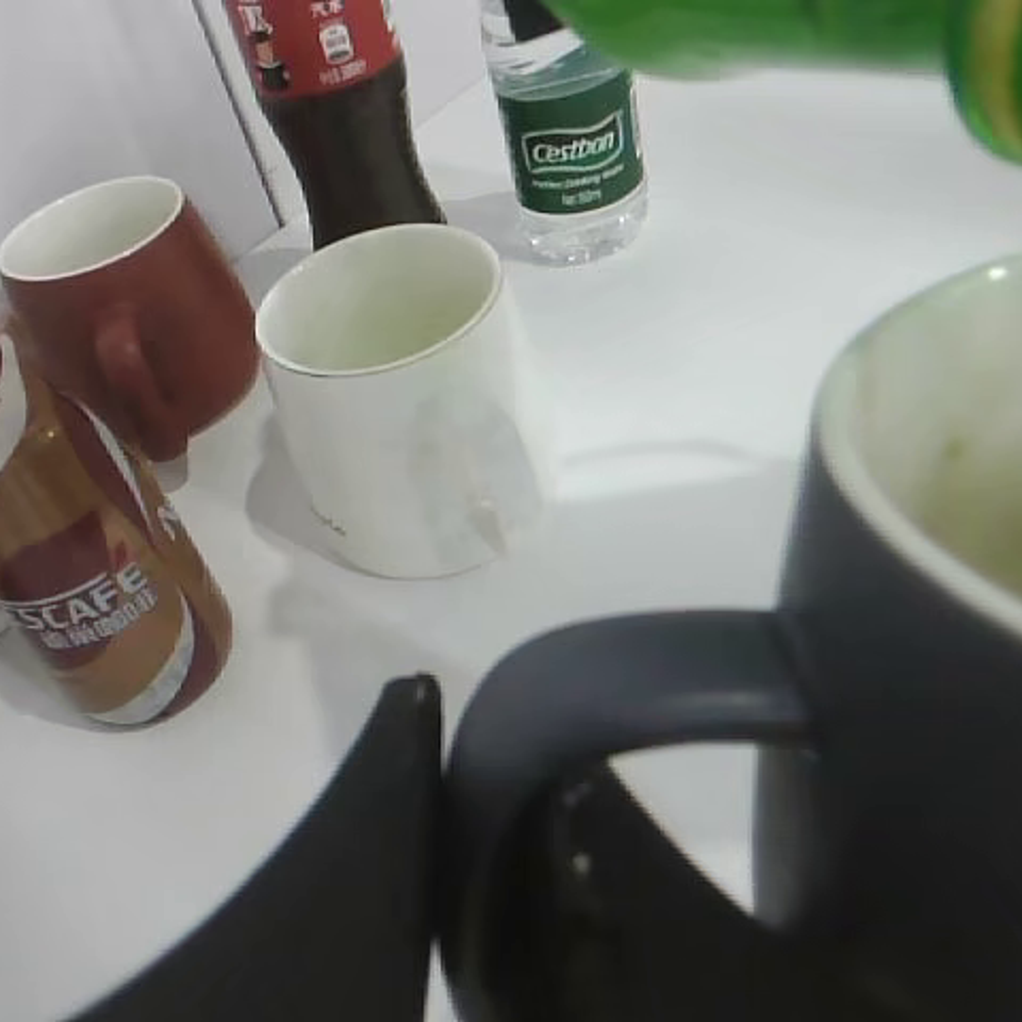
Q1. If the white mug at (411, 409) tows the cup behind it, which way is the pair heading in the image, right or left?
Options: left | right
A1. right

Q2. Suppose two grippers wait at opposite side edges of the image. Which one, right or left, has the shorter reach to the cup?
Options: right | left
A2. left

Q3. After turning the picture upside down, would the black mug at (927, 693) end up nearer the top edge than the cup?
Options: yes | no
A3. yes

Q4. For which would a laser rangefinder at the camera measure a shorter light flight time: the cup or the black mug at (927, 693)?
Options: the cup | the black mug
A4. the black mug

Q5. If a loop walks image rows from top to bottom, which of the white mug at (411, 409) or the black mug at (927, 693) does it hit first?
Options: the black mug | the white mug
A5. the white mug

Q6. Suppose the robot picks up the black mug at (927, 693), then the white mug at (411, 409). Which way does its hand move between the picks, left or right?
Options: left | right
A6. left

